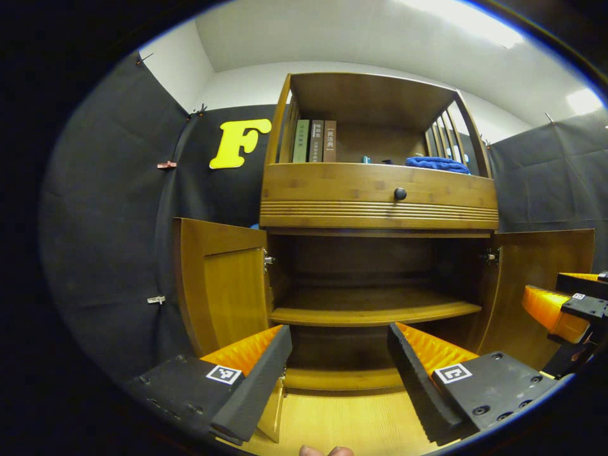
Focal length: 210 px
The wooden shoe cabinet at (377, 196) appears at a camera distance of 0.387 m.
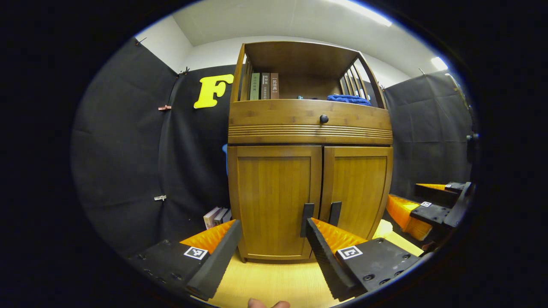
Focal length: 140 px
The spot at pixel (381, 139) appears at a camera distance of 0.349 m.
